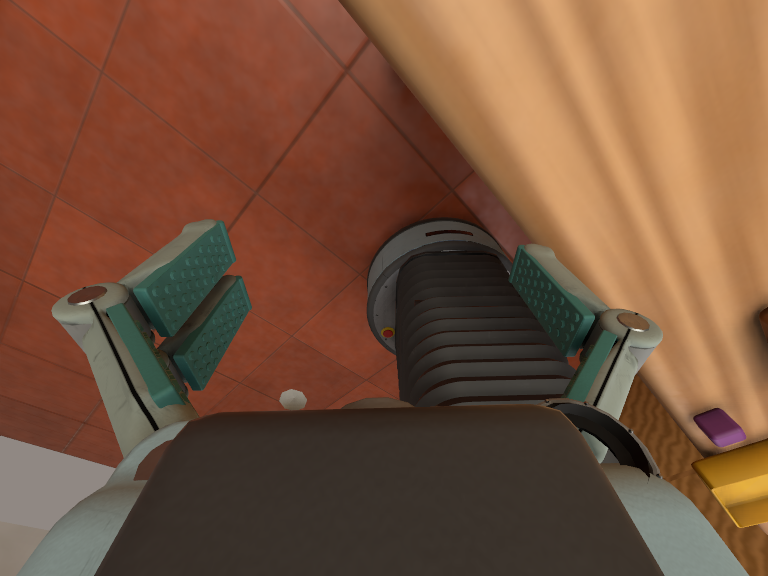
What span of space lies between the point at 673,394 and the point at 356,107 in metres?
0.893

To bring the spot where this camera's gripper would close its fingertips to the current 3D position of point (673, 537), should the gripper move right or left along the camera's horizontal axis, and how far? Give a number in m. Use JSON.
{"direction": "right", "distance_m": 0.035}

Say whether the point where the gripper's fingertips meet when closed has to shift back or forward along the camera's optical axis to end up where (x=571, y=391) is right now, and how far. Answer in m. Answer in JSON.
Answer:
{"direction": "back", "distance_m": 0.064}

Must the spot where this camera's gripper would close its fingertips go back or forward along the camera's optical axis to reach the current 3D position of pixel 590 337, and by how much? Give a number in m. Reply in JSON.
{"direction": "back", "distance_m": 0.038}

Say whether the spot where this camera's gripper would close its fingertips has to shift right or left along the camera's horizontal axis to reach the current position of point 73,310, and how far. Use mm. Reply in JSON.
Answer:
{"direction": "left", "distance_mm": 71}

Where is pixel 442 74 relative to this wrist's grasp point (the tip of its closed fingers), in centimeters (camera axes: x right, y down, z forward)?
(3.4, -10.4, 2.7)

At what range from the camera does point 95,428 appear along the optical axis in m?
1.705

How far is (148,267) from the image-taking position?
87 mm

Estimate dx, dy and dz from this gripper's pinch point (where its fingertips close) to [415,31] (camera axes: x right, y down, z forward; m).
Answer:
(0.019, -0.118, 0.016)

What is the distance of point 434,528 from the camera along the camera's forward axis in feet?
0.055

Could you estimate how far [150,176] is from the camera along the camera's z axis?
924 millimetres

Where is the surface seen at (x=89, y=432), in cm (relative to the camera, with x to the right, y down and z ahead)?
(-170.5, 83.7, 172.7)

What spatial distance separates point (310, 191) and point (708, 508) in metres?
1.732

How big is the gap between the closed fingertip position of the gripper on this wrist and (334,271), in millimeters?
1026

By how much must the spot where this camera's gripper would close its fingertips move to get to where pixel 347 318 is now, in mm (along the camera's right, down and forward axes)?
(-153, 141, 1146)

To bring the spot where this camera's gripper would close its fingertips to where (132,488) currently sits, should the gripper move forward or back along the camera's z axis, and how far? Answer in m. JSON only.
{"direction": "back", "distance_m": 0.094}

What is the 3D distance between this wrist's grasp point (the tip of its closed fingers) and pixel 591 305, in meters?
0.080

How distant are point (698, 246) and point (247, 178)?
40.24 inches

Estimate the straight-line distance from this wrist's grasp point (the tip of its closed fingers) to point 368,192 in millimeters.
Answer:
891

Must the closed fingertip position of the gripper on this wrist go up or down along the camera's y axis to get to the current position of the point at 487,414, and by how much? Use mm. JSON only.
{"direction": "down", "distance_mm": 20}
